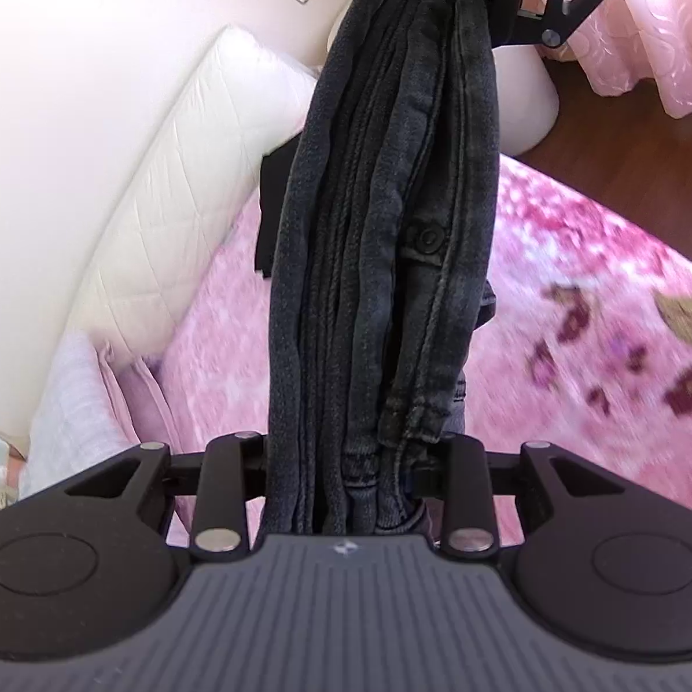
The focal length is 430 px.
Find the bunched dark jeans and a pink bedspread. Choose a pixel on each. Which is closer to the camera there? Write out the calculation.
Bunched dark jeans: pixel (382, 245), depth ~ 9.1 cm
Pink bedspread: pixel (613, 348), depth ~ 37.8 cm
Depths: 9.1 < 37.8
Answer: bunched dark jeans
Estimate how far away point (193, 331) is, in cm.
104.1
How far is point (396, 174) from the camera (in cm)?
9.0
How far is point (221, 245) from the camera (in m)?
1.03
